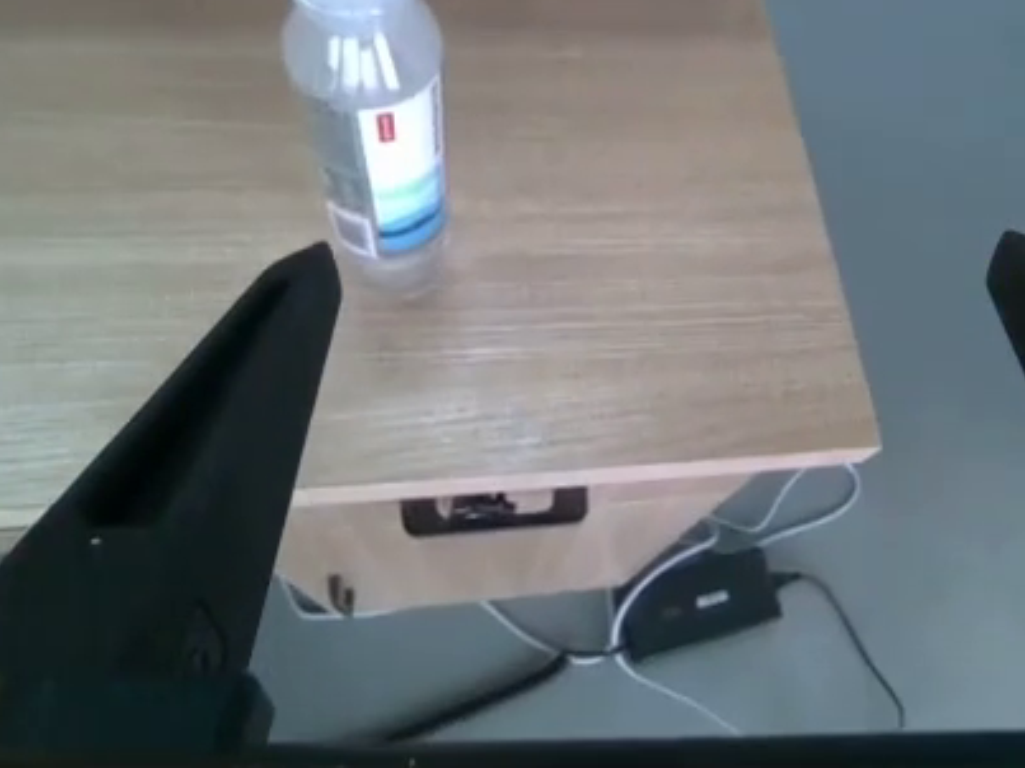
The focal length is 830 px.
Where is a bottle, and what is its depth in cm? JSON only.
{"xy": [362, 47], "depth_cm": 28.1}
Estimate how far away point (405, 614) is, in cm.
98.5
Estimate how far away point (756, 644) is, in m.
1.066
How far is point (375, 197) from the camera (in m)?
0.340
